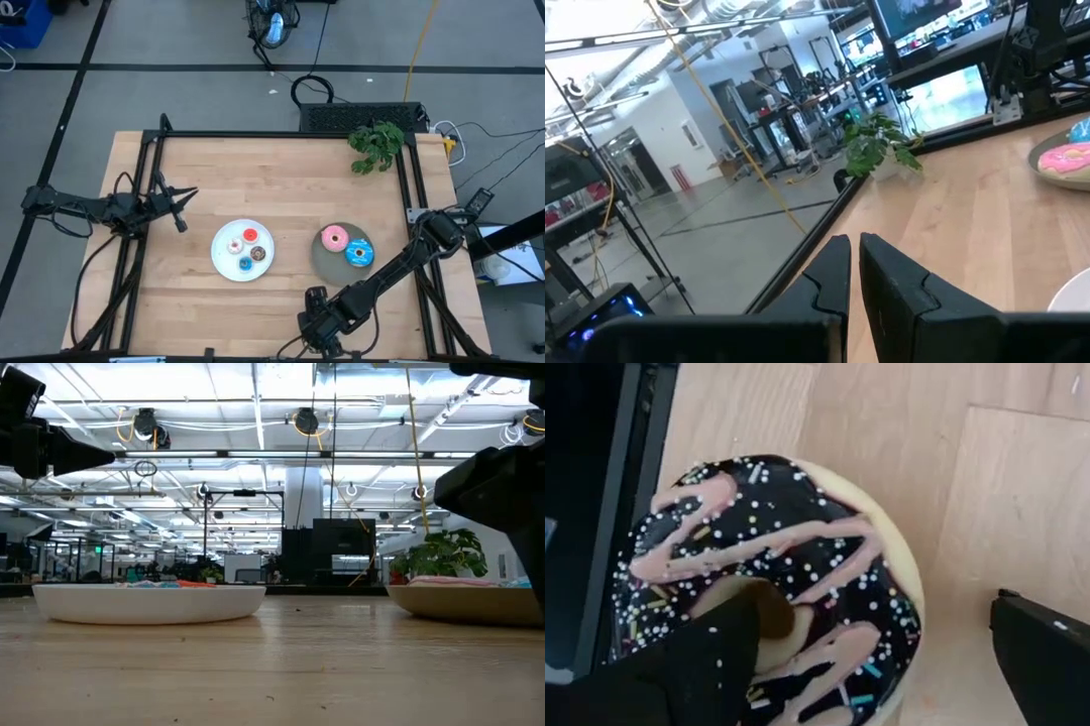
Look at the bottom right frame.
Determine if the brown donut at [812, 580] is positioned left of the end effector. yes
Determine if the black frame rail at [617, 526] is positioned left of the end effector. yes
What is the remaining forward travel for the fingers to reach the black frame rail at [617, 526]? approximately 3 cm
